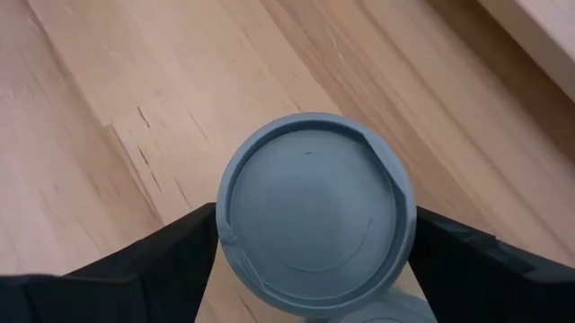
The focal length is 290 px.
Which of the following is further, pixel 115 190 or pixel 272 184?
pixel 115 190

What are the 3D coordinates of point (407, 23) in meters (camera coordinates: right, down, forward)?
(0.075, -0.085, 0.177)

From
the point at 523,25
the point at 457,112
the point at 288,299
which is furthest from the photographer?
the point at 457,112

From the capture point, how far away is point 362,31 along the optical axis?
6.88 inches

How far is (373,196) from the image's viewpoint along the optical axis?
0.313 feet

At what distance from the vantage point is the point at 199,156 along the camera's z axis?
0.155 metres

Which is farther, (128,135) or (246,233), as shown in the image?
(128,135)

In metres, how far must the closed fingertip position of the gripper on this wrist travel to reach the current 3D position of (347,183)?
0.020

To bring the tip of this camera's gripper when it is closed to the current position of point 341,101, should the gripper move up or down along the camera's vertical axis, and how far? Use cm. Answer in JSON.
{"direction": "up", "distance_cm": 5.3}

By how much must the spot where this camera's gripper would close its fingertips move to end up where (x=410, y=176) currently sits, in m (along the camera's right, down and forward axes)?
(0.057, -0.011, 0.046)

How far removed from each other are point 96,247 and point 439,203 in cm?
17.6

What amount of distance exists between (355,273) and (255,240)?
33 mm

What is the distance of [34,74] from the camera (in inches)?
6.40

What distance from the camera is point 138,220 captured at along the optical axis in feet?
0.480

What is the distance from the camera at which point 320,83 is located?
0.166m

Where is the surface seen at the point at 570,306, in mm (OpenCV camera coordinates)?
(49, 25, 50)

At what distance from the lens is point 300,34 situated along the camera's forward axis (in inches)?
6.82

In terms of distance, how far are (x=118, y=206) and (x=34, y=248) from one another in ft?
0.141

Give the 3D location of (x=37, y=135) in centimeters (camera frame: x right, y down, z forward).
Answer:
(-13.3, -1.5, 15.5)

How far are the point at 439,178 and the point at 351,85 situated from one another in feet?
0.230

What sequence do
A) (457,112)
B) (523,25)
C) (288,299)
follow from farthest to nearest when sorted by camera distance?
(457,112)
(523,25)
(288,299)

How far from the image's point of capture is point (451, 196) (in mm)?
154

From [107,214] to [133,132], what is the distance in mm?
45

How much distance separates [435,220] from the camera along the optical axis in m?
0.088

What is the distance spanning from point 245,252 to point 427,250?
56mm

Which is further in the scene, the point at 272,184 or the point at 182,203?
the point at 182,203

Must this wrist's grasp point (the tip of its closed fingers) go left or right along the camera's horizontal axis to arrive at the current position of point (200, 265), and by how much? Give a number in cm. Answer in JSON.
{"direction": "left", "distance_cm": 3.6}
